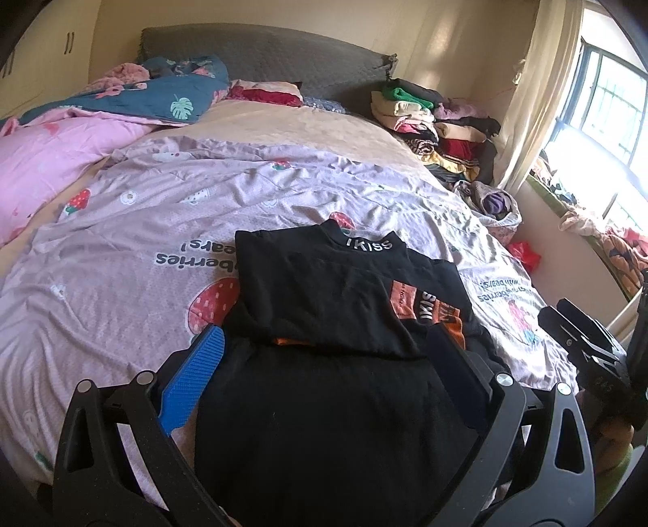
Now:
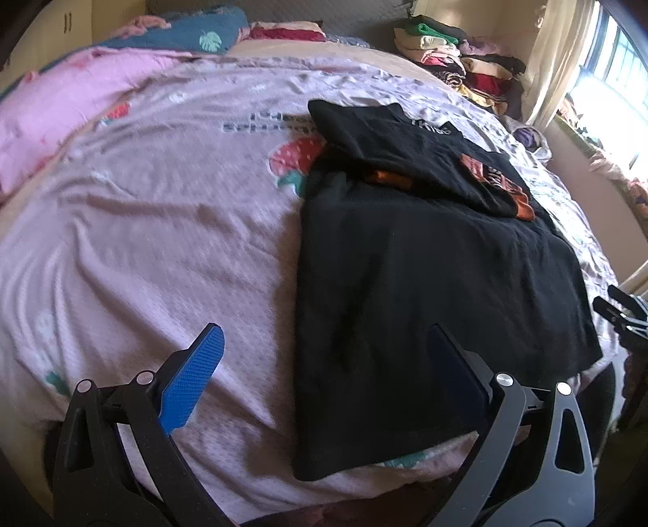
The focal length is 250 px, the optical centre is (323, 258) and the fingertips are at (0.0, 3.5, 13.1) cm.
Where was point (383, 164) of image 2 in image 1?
[282, 333]
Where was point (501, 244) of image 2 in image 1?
[400, 408]
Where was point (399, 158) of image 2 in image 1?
[307, 318]
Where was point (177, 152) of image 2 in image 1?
[116, 285]
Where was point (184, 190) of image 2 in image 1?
[119, 335]
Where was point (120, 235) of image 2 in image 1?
[76, 369]
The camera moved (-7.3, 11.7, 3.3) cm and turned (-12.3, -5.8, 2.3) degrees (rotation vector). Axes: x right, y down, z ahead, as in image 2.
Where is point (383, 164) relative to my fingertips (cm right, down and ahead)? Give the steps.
Same point in image 1: (282, 333)
Lens distortion: too large to triangulate
Estimated depth ~ 23.5 cm
Right of the camera ~ 6.0 cm
Down from the camera ~ -9.5 cm
From the fingertips = (right, down, depth) - fingertips = (6.0, -9.5, 23.5) - (0.0, 3.5, 13.1) = (6.0, -13.0, 10.4) cm
Between the fingers? no
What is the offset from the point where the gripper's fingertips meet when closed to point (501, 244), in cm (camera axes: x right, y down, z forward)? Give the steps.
Same point in image 1: (400, 408)
Lens distortion: too large to triangulate
Estimated depth ~ 21.4 cm
Right of the camera ~ 18.7 cm
Down from the camera ~ -1.4 cm
From the fingertips = (right, down, depth) - fingertips = (18.7, -1.4, 21.4) - (0.0, 3.5, 13.1) = (18.7, -4.9, 8.3) cm
Between the fingers? no
